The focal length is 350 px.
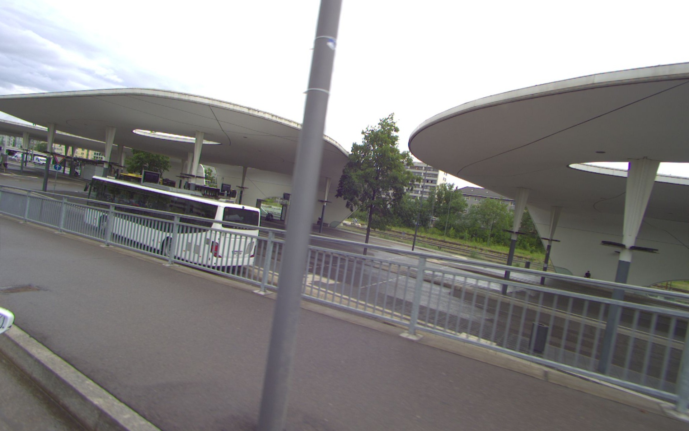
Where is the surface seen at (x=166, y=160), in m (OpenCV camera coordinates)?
(-30.97, -10.67, 60.97)

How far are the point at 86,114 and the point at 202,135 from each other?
946 cm

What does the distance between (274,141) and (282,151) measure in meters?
2.73

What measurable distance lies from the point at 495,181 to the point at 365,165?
884 cm

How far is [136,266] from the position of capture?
258 inches

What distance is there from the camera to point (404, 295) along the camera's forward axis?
1858cm

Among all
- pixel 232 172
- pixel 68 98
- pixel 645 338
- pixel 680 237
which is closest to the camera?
pixel 645 338

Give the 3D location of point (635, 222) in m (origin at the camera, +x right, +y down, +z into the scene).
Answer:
(9.17, -0.09, 11.22)

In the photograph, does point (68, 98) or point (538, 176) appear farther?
point (68, 98)

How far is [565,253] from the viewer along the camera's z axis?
126ft

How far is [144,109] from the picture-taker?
64.4 ft

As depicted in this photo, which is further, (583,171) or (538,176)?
(538,176)

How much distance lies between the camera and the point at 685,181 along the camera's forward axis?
16468mm

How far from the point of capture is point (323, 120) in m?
2.04

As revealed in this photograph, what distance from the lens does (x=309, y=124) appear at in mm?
2036

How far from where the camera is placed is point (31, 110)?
2837cm

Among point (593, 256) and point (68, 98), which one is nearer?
point (68, 98)

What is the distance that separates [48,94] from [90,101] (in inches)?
188

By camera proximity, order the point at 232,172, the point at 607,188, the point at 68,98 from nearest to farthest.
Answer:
the point at 607,188 < the point at 68,98 < the point at 232,172

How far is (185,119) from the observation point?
1948cm

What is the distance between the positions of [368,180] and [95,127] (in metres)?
23.9

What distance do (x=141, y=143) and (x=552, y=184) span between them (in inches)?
1557

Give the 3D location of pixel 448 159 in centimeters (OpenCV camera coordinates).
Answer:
(514, -317, 1774)
